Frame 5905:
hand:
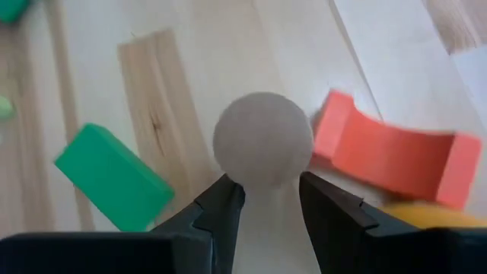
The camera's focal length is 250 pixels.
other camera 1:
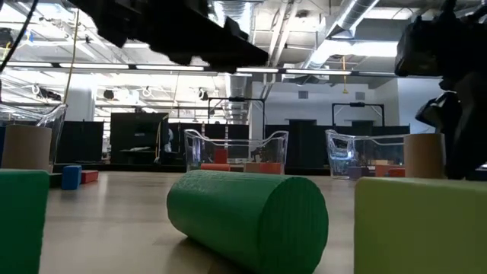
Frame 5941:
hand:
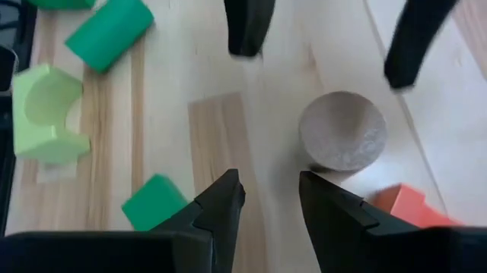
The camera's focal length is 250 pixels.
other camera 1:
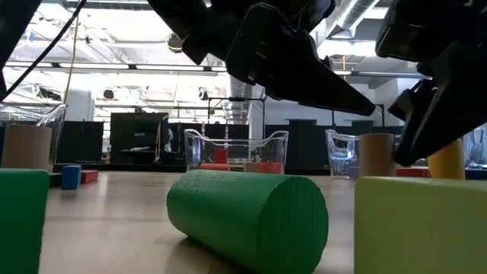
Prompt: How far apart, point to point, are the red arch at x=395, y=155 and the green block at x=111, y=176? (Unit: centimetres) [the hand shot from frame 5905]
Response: That's roughly 13.7 cm.

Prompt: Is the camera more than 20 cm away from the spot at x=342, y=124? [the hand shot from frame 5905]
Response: no

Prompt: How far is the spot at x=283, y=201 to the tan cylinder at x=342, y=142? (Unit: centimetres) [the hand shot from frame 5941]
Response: 6.6 cm

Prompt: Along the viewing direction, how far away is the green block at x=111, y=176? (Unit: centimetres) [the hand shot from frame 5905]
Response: The camera is 12.6 cm from the green block at x=111, y=176.

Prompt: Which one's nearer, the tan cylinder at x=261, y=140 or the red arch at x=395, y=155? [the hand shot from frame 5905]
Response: Pretty sure it's the tan cylinder.

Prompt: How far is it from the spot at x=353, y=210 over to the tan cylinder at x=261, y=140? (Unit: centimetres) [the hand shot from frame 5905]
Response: Somewhere around 3.2 cm.

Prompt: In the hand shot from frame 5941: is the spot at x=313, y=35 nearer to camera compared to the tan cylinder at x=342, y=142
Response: no

